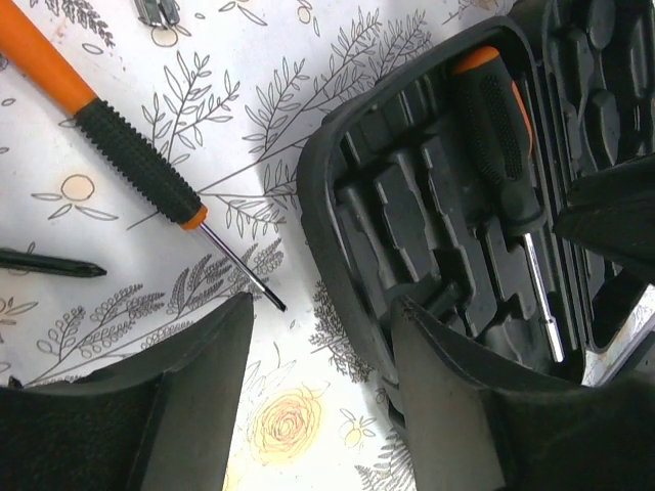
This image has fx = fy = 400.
Ignoring sideways offset, the screwdriver seen at [26, 46] is ahead of the fingertips along the gripper's pointing direction by 1.0 inches.
In the left-right direction, the screwdriver seen at [26, 46] is displaced from the claw by 3.0 inches left.
Ignoring sideways offset, the tool case seen at [401, 220] is ahead of the fingertips along the gripper's pointing direction by 1.3 inches.
Measured left/right from the fingertips, the tool case seen at [401, 220] sits 1.3 inches right.
